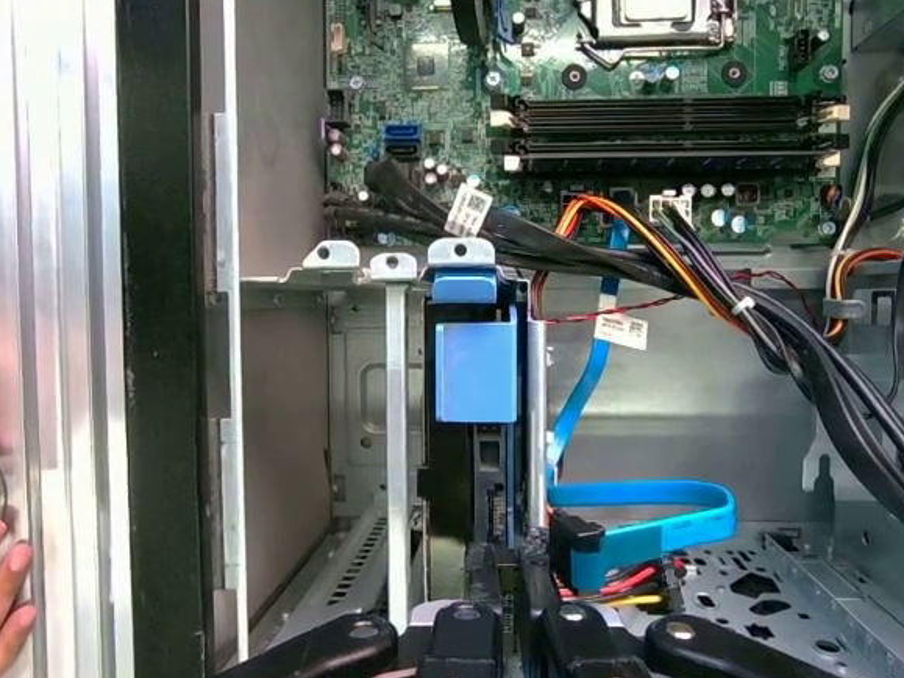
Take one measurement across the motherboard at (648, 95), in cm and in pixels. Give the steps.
Real size ≈ 23.9 cm
Edge pixels: (328, 95), (840, 95)
Size in the image = 840 − 328 = 512 px
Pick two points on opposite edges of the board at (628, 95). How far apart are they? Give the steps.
Real size ≈ 23.3 cm
Edge pixels: (339, 95), (839, 95)
Size in the image = 839 − 339 = 500 px
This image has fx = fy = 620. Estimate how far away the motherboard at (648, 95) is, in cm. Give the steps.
Distance = focal length × real size / size in the image = 620 × 23.9 / 512 = 28.9 cm
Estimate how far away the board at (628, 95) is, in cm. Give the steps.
Distance = focal length × real size / size in the image = 620 × 23.3 / 500 = 28.9 cm
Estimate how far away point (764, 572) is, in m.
0.280
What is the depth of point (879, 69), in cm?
29.3
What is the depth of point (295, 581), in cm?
24.1
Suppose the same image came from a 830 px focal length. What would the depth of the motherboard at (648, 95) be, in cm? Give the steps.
Distance = focal length × real size / size in the image = 830 × 23.9 / 512 = 38.7 cm
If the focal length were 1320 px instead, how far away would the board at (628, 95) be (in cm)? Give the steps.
Distance = focal length × real size / size in the image = 1320 × 23.3 / 500 = 61.5 cm
